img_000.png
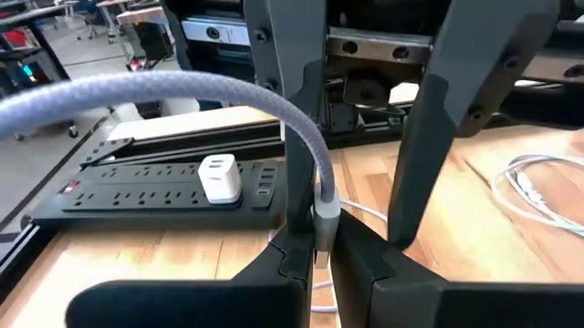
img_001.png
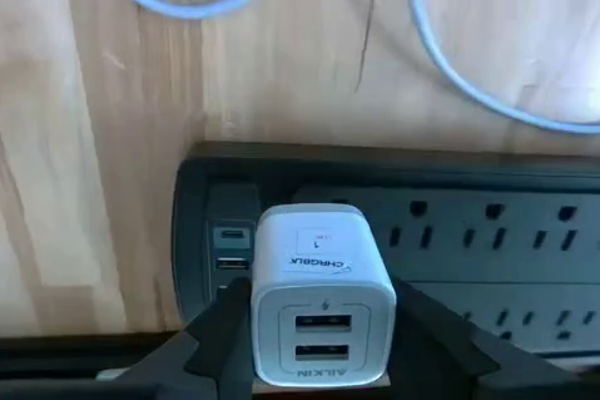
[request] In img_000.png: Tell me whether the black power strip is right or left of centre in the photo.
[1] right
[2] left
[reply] 2
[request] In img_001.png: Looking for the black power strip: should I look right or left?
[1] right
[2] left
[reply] 1
